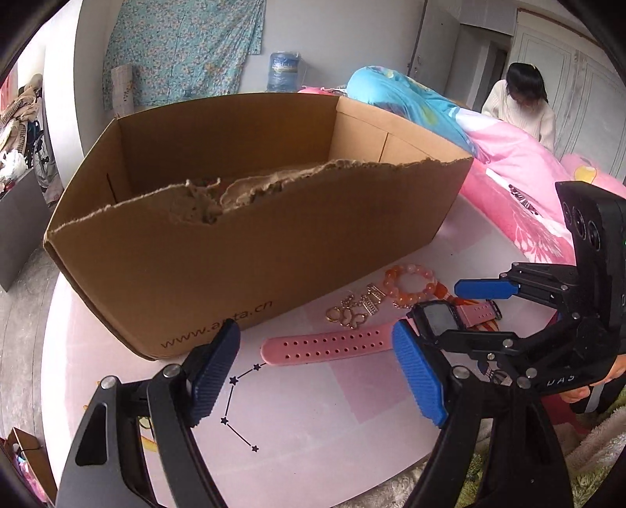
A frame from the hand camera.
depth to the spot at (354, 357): 6.0 in
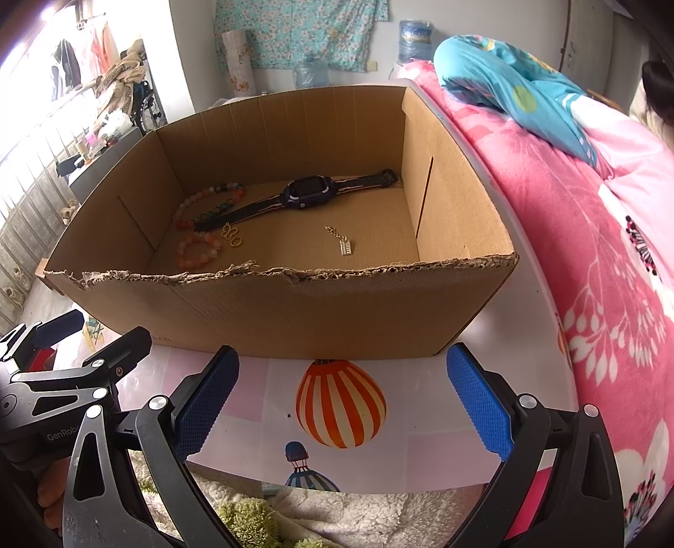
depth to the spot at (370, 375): 6.7 in
